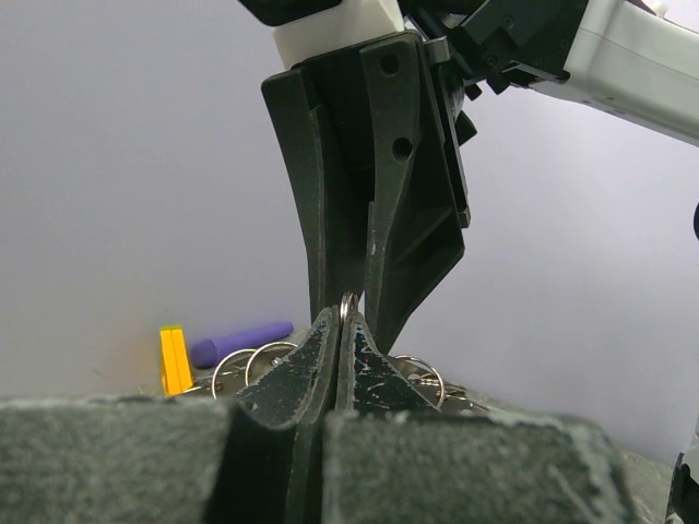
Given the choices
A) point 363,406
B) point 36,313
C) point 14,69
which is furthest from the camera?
point 36,313

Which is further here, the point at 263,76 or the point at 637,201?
the point at 263,76

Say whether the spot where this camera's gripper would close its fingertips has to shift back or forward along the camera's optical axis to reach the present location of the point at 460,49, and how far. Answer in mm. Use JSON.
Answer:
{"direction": "forward", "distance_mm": 101}

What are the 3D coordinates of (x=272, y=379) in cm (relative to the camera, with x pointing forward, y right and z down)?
(9.0, -1.5, 2.2)

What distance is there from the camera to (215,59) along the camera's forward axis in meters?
0.745

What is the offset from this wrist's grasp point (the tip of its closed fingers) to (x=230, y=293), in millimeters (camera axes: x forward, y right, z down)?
(717, -214, 39)

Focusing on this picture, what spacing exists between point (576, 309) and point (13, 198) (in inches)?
31.24

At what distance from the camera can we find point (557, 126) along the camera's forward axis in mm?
708

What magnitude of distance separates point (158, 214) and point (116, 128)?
0.447 feet

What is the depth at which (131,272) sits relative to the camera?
0.713 meters

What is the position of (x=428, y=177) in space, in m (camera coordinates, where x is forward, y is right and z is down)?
(0.198, 0.034, -0.036)

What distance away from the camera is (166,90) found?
695 millimetres

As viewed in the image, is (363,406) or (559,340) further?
(559,340)

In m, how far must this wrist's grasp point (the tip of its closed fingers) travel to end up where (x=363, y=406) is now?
0.075

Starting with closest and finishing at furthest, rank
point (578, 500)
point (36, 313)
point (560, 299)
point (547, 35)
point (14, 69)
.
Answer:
point (578, 500) → point (547, 35) → point (14, 69) → point (36, 313) → point (560, 299)

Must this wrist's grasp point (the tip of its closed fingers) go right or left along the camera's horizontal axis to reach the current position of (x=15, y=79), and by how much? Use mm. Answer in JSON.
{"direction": "left", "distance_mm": 387}

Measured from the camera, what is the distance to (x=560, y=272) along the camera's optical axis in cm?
73.5

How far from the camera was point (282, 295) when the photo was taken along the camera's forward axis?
968mm

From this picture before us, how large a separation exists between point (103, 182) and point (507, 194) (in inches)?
24.01

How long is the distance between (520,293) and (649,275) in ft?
0.628

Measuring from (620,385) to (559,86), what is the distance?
1.933 ft

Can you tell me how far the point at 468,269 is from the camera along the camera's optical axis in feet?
2.739

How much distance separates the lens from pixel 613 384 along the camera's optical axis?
71.0cm

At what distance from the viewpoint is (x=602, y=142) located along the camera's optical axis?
2.207ft

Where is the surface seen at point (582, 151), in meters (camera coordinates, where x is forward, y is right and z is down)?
(0.691, 0.349, -0.166)

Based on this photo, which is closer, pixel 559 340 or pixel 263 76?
pixel 559 340

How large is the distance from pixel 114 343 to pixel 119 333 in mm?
16
